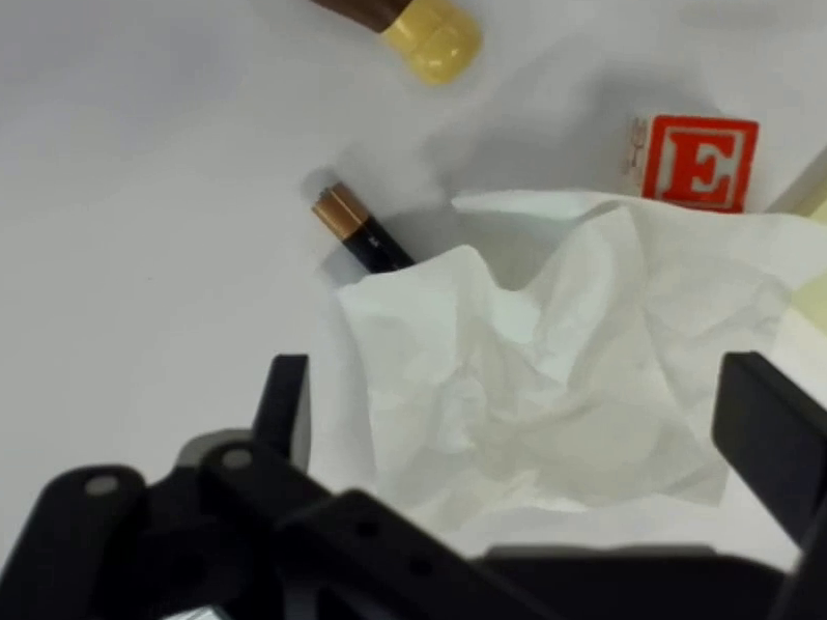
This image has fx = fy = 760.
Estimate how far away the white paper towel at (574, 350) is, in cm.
25.6
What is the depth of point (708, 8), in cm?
23.4
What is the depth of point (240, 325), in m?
0.28
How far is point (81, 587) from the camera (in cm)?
8.7
